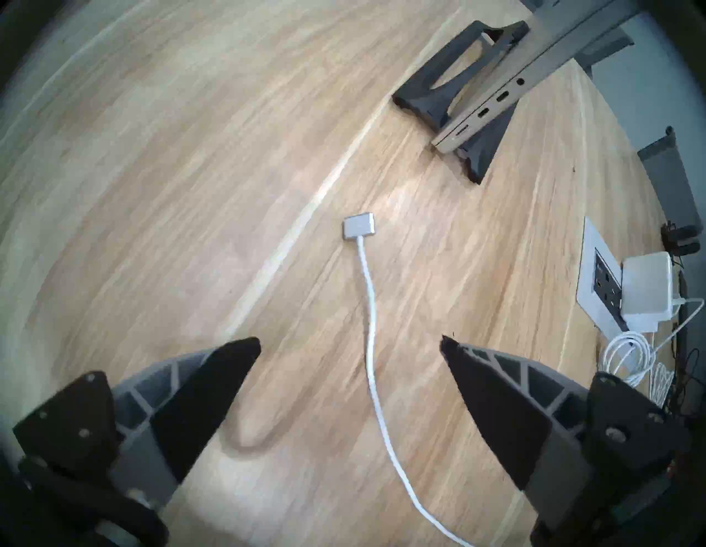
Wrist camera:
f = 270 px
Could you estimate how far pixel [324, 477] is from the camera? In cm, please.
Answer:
13.5
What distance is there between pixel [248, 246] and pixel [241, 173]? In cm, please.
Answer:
4.1
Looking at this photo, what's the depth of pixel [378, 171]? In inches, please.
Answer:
7.0
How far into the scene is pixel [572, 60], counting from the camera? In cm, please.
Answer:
43.2
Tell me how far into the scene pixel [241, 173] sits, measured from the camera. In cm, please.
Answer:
14.3
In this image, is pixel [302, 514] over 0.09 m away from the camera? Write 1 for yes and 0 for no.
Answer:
1
